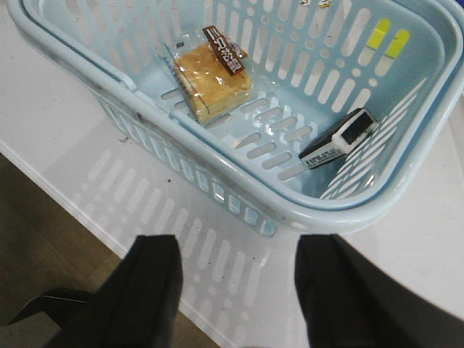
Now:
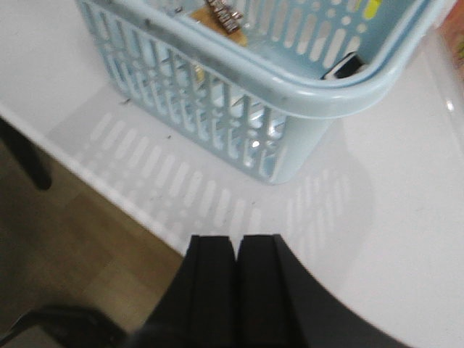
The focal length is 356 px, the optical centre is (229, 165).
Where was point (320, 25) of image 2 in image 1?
[331, 70]
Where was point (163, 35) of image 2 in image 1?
[157, 131]
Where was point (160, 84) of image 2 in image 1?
[159, 142]
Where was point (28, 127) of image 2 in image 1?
[27, 164]
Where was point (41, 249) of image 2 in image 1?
[48, 235]
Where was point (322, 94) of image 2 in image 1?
[321, 218]
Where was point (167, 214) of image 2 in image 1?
hidden
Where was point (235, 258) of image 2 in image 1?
on the gripper
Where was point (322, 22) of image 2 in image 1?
[331, 69]
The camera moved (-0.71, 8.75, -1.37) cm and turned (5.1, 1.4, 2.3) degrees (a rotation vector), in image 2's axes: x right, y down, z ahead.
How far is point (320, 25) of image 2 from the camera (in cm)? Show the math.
Match in image 1: (331, 70)
Lens distortion: small
Corrected for the turn = (331, 70) rotated by (-5.1, -1.4, -2.3) degrees = (317, 100)
Disparity in y = 100 - 25 = 75 px
Pixels from centre = 100 - 165 = -65 px
Depth = (focal length * move down - pixels from centre * move ahead) / disparity = (356 * 8.75 - (-65) * (-1.37)) / 75 = (3115 - 89.05) / 75 = 3025.95 / 75 = 40.3 cm
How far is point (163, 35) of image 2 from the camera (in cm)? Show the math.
Match in image 1: (157, 131)
Lens distortion: small
Corrected for the turn = (157, 131) rotated by (-5.1, -1.4, -2.3) degrees = (148, 166)
Disparity in y = 166 - 35 = 131 px
Pixels from centre = 166 - 165 = 1 px
Depth = (focal length * move down - pixels from centre * move ahead) / disparity = (356 * 8.75 - 1 * (-1.37)) / 131 = (3115 - (-1.37)) / 131 = 3116.37 / 131 = 23.8 cm
